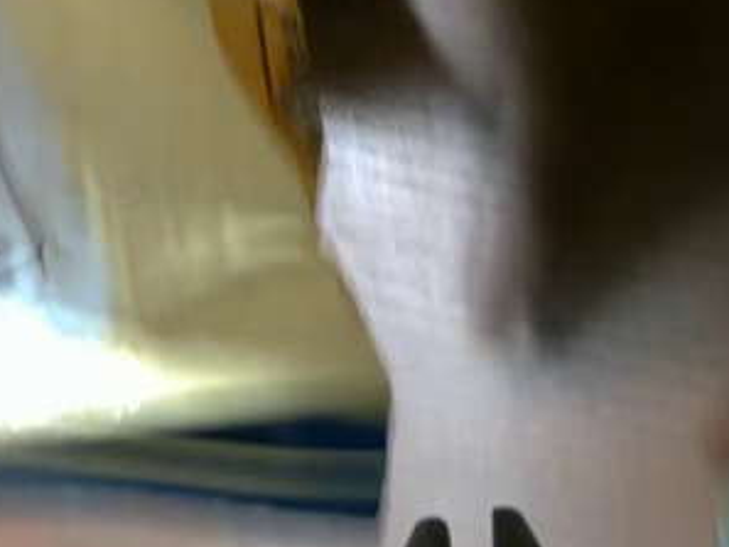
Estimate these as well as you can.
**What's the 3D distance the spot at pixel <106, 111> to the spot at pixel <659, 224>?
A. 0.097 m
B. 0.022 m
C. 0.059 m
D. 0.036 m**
C.

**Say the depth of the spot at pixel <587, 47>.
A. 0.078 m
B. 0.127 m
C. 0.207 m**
A.

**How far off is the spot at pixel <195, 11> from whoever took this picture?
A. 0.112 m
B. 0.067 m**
B.

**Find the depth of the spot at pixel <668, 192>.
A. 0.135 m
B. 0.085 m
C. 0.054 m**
B.

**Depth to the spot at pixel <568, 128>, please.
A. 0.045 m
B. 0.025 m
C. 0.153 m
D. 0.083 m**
D.

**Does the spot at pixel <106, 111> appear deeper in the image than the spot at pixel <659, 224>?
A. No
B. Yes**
A.

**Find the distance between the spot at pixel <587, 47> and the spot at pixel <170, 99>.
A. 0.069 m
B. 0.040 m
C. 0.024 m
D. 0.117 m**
B.

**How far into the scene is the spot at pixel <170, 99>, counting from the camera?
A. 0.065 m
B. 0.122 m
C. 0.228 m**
A.

